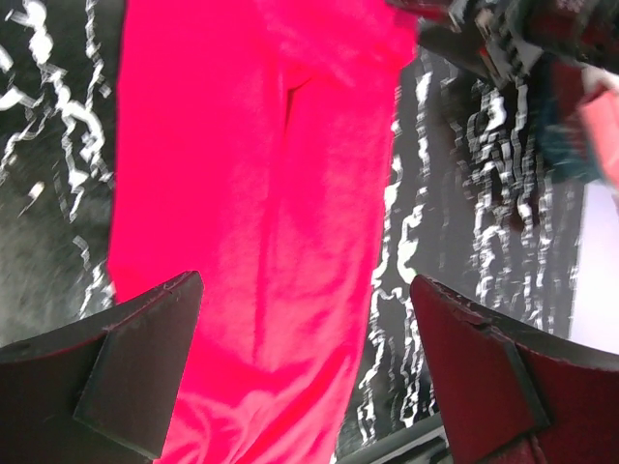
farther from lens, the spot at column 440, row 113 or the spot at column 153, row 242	spot at column 440, row 113
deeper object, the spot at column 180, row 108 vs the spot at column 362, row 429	spot at column 362, row 429
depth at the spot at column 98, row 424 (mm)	78
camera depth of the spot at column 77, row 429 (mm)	72
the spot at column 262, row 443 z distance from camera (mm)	301
